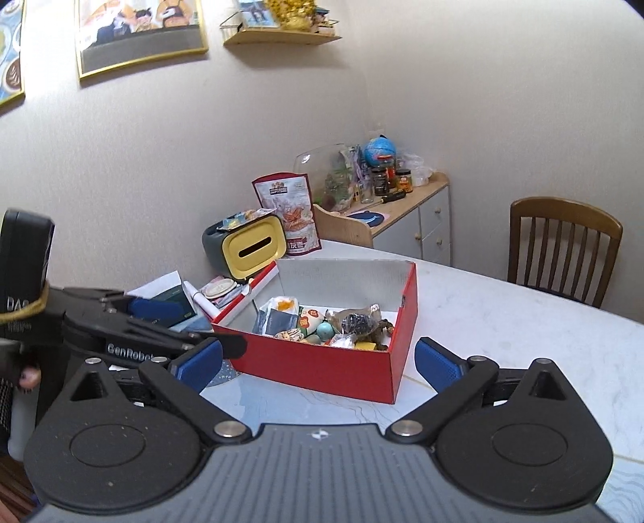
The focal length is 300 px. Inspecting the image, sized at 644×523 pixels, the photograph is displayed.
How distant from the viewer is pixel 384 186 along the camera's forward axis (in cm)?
111.5

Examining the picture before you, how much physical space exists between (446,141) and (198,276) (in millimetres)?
1075

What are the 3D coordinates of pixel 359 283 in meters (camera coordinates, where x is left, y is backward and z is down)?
(-0.076, -0.559, 0.027)

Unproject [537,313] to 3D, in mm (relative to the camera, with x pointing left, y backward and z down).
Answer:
(-406, -447, 82)

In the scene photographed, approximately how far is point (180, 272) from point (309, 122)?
0.706m

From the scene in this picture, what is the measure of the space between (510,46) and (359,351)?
1.166 meters

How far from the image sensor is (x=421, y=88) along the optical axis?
1036mm

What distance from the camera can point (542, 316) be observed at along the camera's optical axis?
43.6 cm

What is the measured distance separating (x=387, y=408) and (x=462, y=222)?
3.532ft

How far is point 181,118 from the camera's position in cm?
71.5

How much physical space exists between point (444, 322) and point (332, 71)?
3.550ft

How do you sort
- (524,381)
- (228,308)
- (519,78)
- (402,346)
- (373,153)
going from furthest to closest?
(373,153) > (519,78) > (228,308) > (402,346) > (524,381)

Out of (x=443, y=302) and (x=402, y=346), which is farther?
(x=443, y=302)

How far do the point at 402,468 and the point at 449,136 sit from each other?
1.289 m

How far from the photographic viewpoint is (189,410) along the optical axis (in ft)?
0.199

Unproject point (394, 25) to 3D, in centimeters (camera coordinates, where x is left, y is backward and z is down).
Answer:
(-32.4, -94.4, -104.4)

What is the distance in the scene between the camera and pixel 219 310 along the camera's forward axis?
0.661 metres

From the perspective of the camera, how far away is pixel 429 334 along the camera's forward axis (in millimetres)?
485

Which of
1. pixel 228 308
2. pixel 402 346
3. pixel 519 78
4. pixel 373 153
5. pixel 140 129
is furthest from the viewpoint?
pixel 373 153

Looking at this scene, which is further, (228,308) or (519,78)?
(519,78)

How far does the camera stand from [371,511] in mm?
35

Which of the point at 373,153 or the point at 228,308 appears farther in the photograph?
the point at 373,153

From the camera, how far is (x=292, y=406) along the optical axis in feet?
1.370
